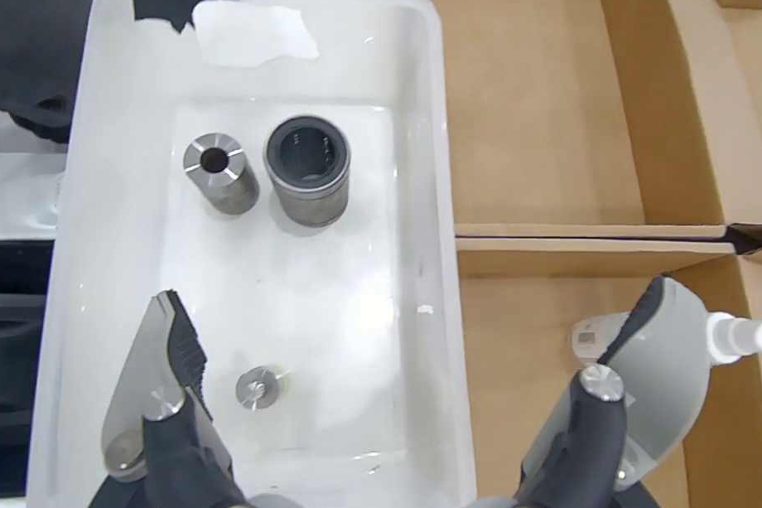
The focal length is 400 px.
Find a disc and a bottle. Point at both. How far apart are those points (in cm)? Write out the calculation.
Disc: pixel (258, 388), depth ~ 22.9 cm
Bottle: pixel (737, 337), depth ~ 18.1 cm
Difference in the image plane ~ 24.7 cm
Depth difference = 22.9 - 18.1 = 4.8 cm
Distance = sqrt(difference in the image plane**2 + depth difference**2) = sqrt(24.7**2 + 4.8**2) = 25.2 cm
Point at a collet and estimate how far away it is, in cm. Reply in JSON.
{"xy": [217, 174], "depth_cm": 24.7}
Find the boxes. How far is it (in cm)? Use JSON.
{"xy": [547, 93], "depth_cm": 34.9}
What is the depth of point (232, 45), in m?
0.26
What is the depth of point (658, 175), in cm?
32.3
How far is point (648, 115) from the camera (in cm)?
33.1
